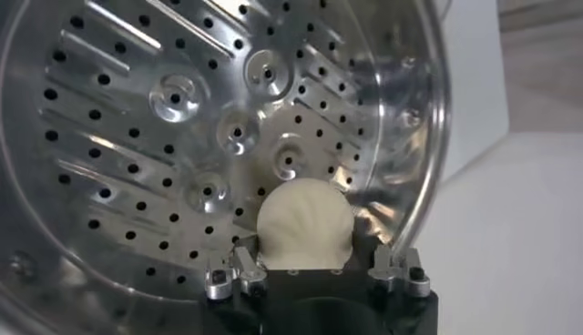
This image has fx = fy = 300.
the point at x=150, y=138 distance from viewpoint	8.3 inches
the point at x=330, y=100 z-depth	10.5 inches
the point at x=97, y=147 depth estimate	7.8 inches
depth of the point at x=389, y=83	10.8 inches
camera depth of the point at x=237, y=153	9.5 inches
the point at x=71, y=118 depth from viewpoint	7.4 inches
